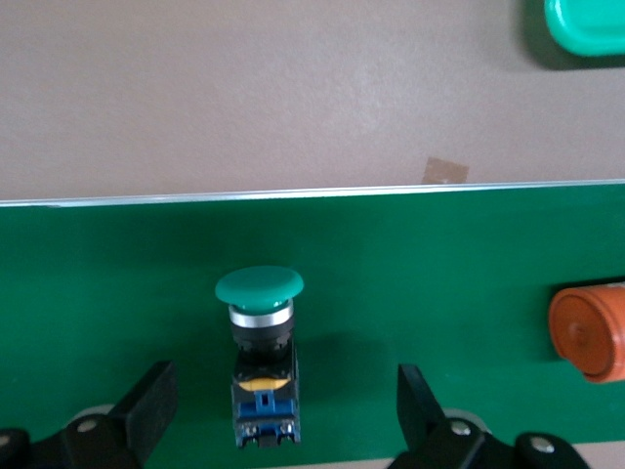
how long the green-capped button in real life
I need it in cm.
Roughly 3.9cm.
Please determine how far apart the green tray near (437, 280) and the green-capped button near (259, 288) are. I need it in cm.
Roughly 8.9cm.
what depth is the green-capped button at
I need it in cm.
Roughly 16.8cm.
